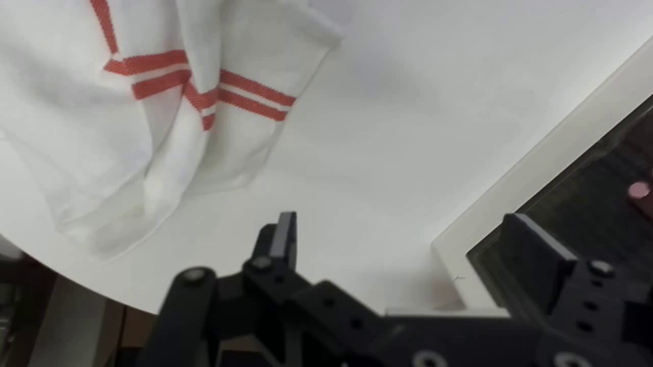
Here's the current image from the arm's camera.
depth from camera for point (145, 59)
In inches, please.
Around 9.6 in.
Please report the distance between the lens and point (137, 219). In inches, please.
Roughly 13.5 in from the viewpoint.
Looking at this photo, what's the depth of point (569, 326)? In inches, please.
Roughly 3.4 in.
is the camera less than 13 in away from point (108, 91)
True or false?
true
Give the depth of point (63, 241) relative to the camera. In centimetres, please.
I'd say 34.6 cm.
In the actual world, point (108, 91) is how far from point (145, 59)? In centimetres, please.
About 3.9 cm.
